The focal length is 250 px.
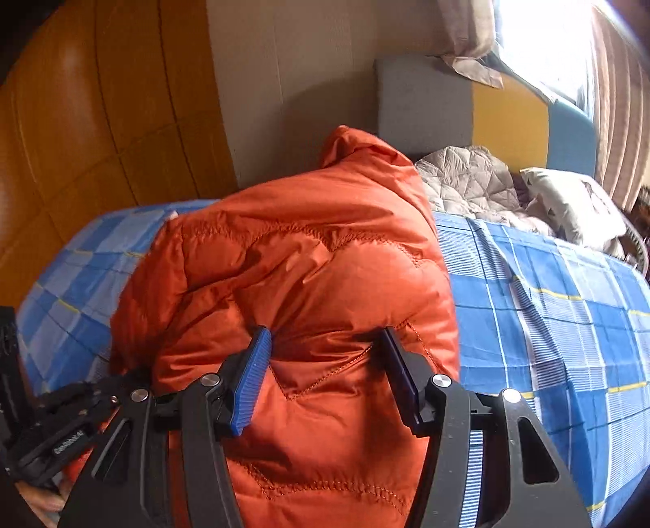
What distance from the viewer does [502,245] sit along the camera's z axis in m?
0.320

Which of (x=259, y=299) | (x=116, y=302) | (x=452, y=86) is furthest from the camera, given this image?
(x=452, y=86)

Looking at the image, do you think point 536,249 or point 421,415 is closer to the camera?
point 421,415

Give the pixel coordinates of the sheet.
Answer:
[569,325]

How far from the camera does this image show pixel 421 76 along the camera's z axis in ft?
2.254

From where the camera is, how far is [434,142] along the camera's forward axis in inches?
31.61

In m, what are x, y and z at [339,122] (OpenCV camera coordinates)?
(0.076, -0.780, 1.154)

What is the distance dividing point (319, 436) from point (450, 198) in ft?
2.404

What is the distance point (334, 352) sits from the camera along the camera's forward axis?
0.356 feet

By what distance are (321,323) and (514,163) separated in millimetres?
1084

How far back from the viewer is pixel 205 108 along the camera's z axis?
109.9 cm

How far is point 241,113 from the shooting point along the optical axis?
123.5cm

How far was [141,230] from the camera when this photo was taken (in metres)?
0.409

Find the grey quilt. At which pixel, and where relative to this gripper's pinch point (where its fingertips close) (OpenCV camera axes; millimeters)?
(467, 183), offset (453, -315, 544)

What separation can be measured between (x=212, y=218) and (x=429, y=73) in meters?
1.010

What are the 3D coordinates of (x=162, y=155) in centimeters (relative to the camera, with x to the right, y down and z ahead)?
(-78.4, -55.9, 93.6)

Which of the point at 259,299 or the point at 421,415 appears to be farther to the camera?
the point at 259,299

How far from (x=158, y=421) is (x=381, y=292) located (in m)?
0.106

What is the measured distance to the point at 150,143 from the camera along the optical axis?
2.754 ft

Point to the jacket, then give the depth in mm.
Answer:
[309, 276], 115 mm
